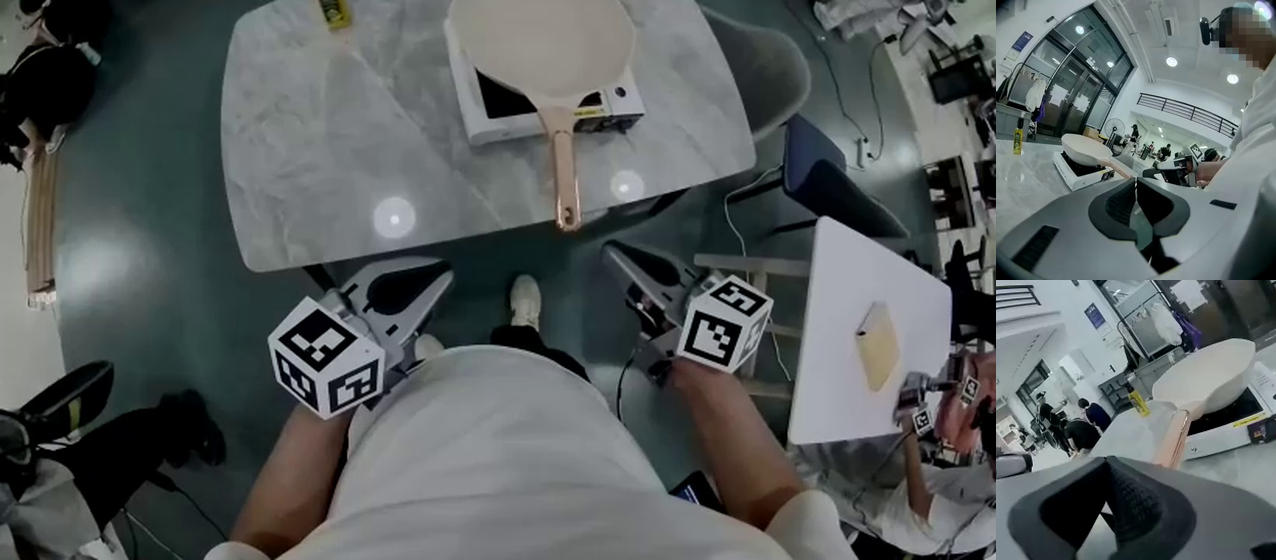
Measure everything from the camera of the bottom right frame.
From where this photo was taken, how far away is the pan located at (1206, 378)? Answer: about 0.50 m
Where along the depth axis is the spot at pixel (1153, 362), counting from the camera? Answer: about 2.35 m
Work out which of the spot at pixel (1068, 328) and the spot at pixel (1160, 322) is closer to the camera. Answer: the spot at pixel (1160, 322)
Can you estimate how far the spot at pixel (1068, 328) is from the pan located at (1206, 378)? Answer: about 3.40 m
